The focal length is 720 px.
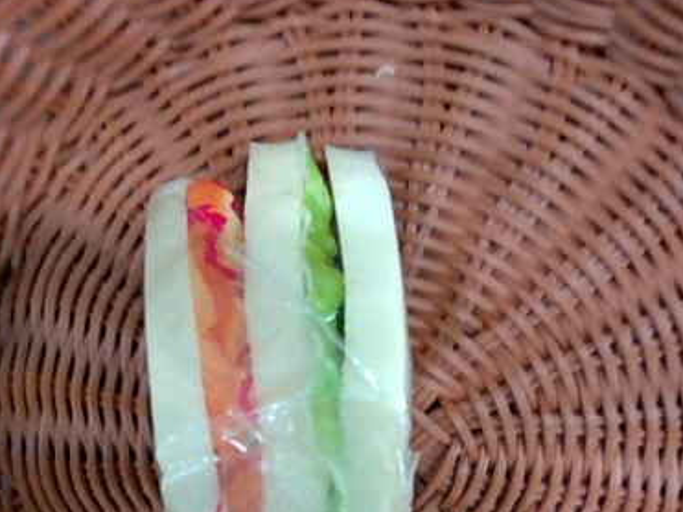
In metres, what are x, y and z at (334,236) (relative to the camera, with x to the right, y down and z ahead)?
(-0.002, -0.004, 0.165)

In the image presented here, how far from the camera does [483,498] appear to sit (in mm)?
184

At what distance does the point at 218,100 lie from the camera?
0.181 m

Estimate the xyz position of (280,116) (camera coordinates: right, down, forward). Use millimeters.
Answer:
(-15, -34, 181)

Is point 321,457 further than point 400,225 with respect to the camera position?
No

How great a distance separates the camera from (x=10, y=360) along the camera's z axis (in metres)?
0.199

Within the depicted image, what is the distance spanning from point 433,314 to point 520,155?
0.045m

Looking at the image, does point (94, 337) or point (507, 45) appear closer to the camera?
point (507, 45)

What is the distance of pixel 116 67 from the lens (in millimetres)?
180

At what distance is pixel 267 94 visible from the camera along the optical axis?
18.0cm

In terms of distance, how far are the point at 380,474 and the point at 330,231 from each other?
0.059m

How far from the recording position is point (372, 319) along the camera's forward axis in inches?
5.91

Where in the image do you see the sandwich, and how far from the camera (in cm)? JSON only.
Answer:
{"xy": [282, 446], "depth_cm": 13.2}

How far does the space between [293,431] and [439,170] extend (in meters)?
0.078

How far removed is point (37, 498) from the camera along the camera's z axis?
0.656 feet

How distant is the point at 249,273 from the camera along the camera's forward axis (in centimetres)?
15.2

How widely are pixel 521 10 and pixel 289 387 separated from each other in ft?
0.333

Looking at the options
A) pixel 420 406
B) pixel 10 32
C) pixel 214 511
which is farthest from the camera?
pixel 420 406
